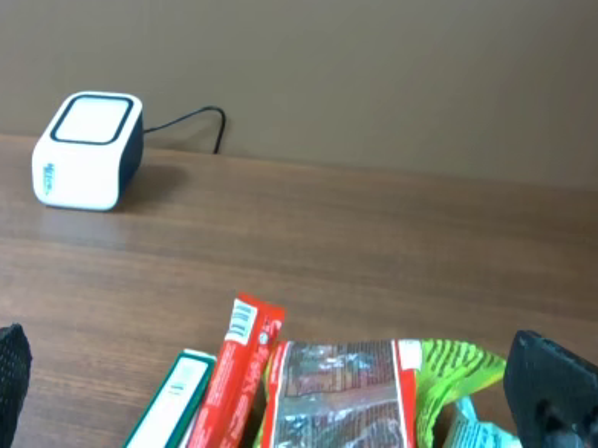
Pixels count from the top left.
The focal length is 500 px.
After going 300 mm forward, am I still short of the slim red packet at pixel <257, 317>? no
sideways offset the slim red packet at pixel <257, 317> vs gripper
I need it in mm. Reply in plain English. For the slim red packet at pixel <257, 317>: 7 mm left.
